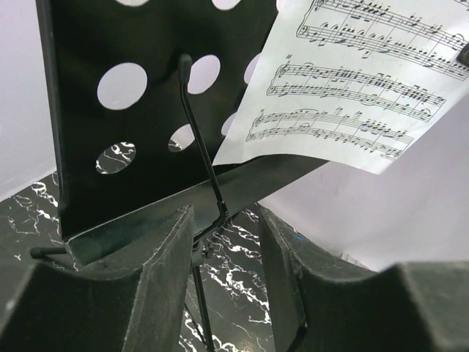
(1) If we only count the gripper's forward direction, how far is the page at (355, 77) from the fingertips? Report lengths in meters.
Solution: 0.107 meters in the pointing direction.
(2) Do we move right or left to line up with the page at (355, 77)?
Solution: Right!
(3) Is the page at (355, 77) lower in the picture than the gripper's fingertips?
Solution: No.
